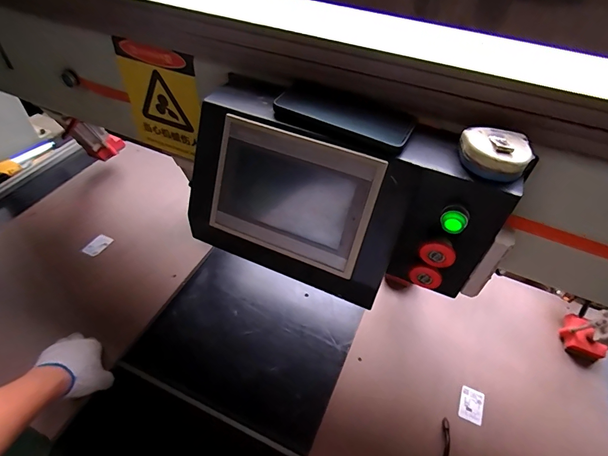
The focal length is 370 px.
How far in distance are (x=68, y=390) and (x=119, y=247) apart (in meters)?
0.363

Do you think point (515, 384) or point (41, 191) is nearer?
point (515, 384)

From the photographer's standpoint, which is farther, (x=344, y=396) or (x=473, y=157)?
(x=344, y=396)

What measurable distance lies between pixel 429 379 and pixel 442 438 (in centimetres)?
9.6

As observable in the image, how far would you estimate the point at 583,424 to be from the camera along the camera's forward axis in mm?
654

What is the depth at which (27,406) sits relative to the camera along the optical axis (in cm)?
46.4

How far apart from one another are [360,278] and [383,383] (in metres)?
0.323

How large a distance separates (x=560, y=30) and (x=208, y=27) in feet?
3.808

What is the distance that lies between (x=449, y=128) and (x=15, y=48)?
2.361 feet

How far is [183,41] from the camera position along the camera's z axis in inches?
19.57

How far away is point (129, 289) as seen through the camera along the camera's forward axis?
2.554 ft

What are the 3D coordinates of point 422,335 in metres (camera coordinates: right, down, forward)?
(0.233, 0.212, 0.725)

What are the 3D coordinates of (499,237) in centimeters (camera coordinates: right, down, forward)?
(22.1, 1.1, 41.6)

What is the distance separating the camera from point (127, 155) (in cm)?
100.6

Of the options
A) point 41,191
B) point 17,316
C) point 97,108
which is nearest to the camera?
point 97,108

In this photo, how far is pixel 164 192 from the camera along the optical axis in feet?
3.165

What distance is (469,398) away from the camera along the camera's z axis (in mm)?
665

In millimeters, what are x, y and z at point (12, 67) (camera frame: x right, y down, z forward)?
(-517, -284, 652)

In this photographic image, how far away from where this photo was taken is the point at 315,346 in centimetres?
72.7

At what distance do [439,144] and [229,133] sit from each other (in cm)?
24.5

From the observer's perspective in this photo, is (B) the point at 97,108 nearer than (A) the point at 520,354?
Yes

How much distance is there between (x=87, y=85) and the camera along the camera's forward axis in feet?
2.070

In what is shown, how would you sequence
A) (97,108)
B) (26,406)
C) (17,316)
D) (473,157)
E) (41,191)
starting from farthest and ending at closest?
(41,191) > (17,316) > (97,108) > (26,406) > (473,157)
